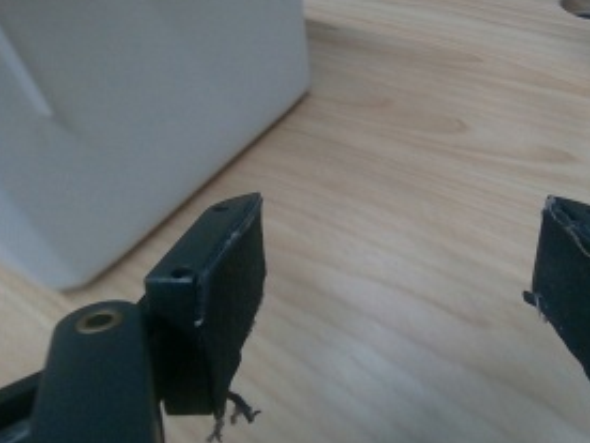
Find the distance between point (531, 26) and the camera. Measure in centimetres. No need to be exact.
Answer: 27 centimetres
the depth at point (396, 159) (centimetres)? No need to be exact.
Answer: 20 centimetres
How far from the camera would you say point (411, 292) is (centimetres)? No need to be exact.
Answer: 16 centimetres
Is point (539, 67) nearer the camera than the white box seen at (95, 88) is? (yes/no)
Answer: No
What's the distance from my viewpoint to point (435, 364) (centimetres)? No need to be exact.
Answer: 14 centimetres
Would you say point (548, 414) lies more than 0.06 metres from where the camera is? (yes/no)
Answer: Yes
